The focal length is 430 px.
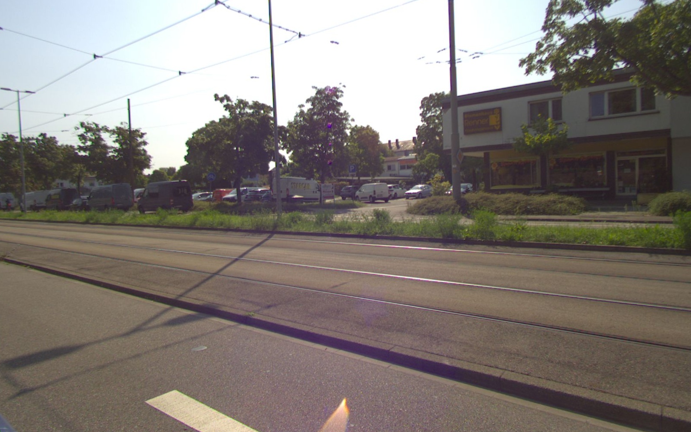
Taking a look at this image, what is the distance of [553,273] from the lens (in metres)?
6.97

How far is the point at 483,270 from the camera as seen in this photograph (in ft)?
24.3

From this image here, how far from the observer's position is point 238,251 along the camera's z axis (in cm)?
1073

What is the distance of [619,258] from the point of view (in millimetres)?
7944

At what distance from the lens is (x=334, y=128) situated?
1321 inches

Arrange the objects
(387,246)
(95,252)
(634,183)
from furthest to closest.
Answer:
1. (634,183)
2. (95,252)
3. (387,246)

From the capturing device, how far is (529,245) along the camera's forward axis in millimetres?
9684

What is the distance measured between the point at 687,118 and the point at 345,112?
21447 mm

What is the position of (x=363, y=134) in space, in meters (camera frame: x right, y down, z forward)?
(2.19, -10.09, 54.21)

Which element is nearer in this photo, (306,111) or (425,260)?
(425,260)

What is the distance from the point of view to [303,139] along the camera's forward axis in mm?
34215

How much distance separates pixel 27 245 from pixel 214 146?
796 inches

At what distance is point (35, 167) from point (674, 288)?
66.2m

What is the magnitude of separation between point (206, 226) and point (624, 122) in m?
21.8

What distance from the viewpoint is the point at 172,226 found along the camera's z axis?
60.3 feet

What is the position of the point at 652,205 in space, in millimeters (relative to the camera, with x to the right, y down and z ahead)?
(13792, -456, 19975)

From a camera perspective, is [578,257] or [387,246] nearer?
[578,257]

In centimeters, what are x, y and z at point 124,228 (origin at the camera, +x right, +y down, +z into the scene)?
(-1071, 58, 2032)

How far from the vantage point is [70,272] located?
27.6ft

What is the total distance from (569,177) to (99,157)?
43.9m

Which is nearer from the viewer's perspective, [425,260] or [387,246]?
[425,260]

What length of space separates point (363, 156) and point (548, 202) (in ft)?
115

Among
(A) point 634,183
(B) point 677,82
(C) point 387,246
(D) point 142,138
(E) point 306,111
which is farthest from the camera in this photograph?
(D) point 142,138
